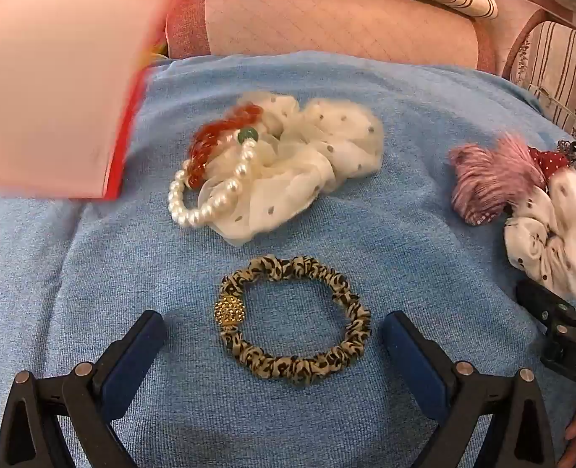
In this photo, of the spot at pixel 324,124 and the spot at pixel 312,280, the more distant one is the spot at pixel 324,124.
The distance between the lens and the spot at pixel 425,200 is 0.148 m.
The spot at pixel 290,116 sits 0.158 m from the camera.
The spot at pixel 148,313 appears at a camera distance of 0.091 m.
